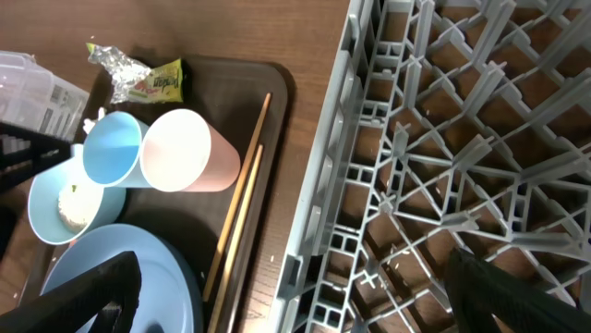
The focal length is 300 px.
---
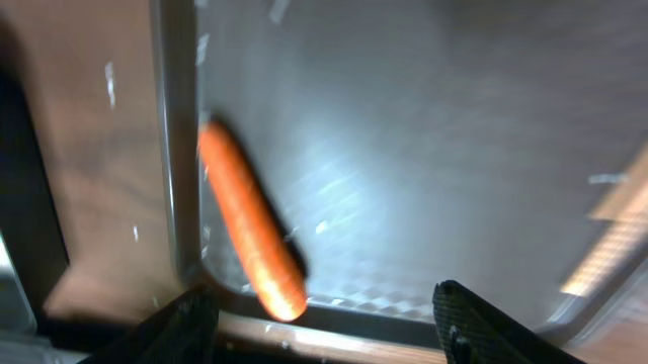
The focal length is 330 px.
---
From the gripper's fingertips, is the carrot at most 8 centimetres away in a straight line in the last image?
No.
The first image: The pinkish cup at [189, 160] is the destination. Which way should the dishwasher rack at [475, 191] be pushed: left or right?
Left.
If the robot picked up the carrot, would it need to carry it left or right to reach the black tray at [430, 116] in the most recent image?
Right.
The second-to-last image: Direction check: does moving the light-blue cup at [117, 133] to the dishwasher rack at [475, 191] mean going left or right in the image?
Right.
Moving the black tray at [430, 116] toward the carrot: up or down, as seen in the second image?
Down.
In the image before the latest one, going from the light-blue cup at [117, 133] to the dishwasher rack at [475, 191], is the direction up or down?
Down.
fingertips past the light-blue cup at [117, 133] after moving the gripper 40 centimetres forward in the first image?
Yes.
